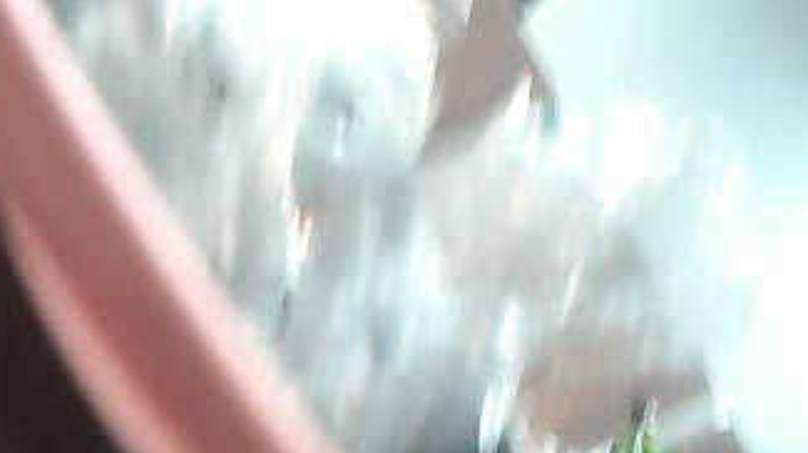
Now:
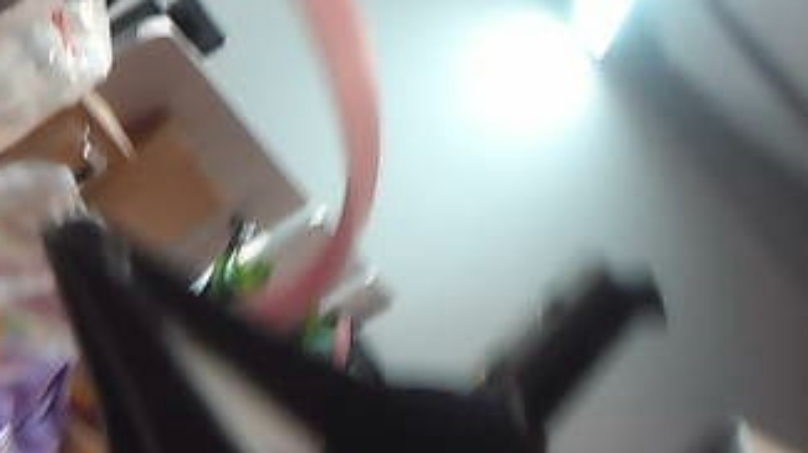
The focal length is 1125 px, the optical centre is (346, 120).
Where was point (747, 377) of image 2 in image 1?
out of view
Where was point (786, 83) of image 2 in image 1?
out of view
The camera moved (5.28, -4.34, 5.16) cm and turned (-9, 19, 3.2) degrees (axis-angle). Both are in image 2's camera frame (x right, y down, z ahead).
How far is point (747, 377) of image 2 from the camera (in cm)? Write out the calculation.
Same point in image 1: out of view, so can't triangulate
Depth by eye ≈ 468.6 cm
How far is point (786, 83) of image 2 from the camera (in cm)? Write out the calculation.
Same point in image 1: out of view, so can't triangulate
Depth by eye ≈ 406.3 cm
